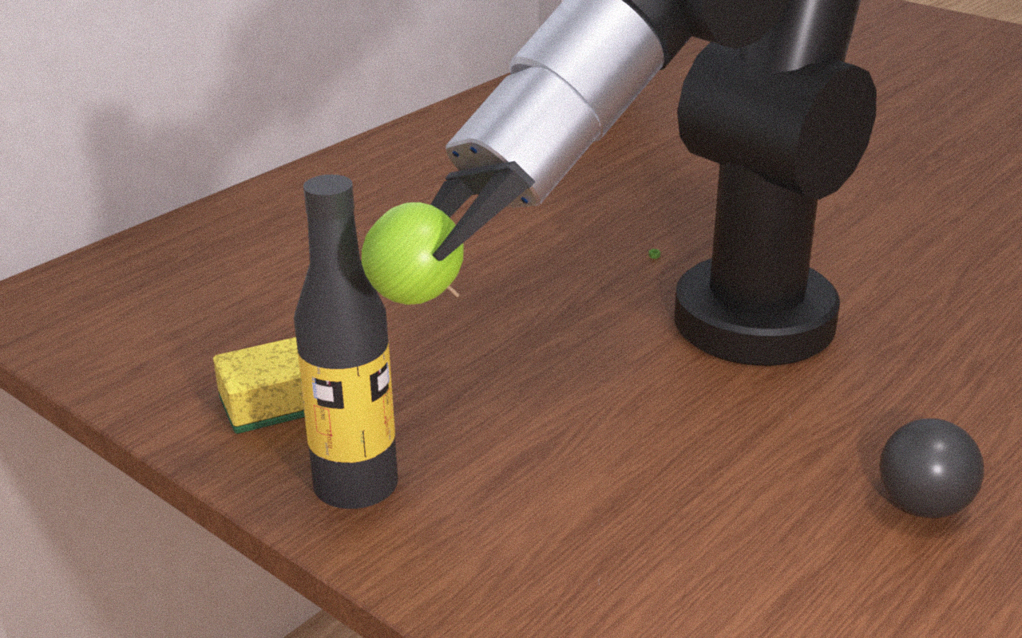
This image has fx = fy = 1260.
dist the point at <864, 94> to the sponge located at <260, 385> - 50cm.
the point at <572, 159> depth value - 76cm.
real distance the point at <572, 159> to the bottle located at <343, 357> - 19cm.
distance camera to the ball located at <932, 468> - 81cm.
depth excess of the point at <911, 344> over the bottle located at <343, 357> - 24cm.
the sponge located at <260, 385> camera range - 93cm.
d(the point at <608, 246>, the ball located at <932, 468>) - 45cm.
